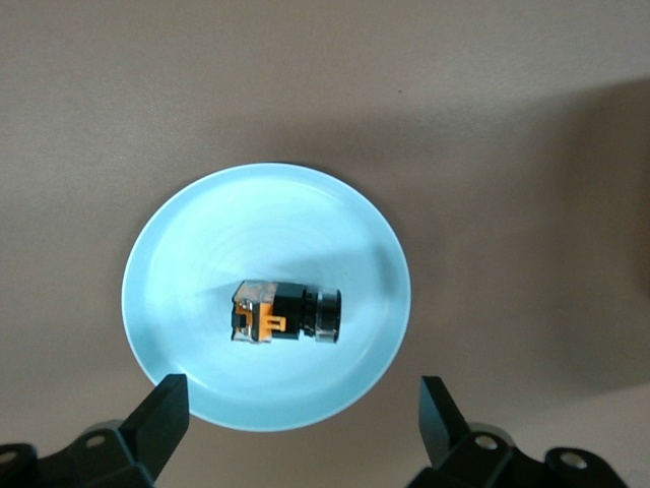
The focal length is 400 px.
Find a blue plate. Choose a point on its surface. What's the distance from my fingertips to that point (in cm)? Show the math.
Where the fingertips would meet: at (303, 397), depth ≈ 16.4 cm
Blue plate: at (278, 223), depth ≈ 25.9 cm
Ahead = object depth − fingertip depth = 25.9 − 16.4 = 9.5 cm
Right of the fingertips ≈ -2.2 cm
Down from the fingertips ≈ -7.9 cm
Total distance = √(ahead² + right² + down²) = √(9.5² + (-2.2)² + (-7.9)²) = 12.5 cm
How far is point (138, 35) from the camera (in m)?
0.224
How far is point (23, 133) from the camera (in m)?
0.228
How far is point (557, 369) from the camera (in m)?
0.329
